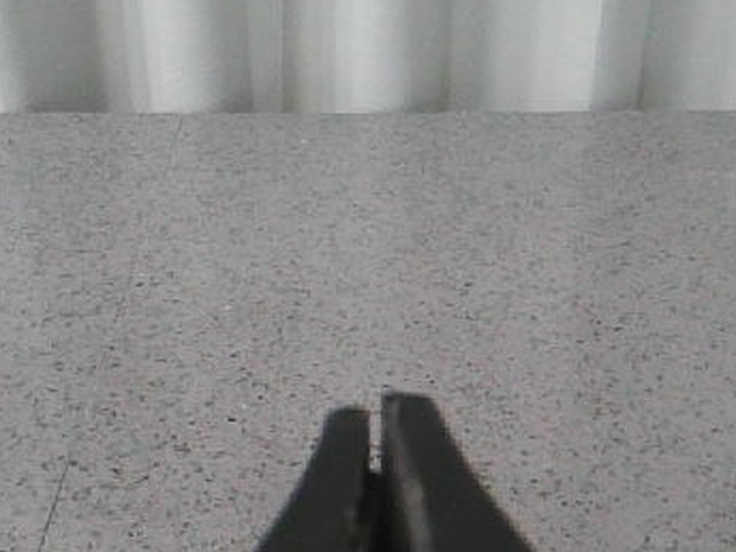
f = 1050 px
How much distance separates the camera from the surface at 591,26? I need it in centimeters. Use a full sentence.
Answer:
The surface at 591,26 appears at a camera distance of 68 cm.
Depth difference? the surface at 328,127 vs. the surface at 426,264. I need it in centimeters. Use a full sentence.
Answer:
Measured from the camera, the surface at 328,127 sits behind the surface at 426,264 by 15 cm.
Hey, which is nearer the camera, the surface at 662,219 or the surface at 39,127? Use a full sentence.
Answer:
From the camera's viewpoint, the closer of the surface at 662,219 and the surface at 39,127 is the surface at 662,219.
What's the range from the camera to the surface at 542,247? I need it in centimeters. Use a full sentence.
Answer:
The camera's distance to the surface at 542,247 comes out to 55 cm.
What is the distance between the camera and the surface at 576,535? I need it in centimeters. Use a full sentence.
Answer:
The camera is separated from the surface at 576,535 by 38 cm.
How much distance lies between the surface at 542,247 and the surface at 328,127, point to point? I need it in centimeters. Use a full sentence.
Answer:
From the surface at 542,247 to the surface at 328,127 it is 19 cm.
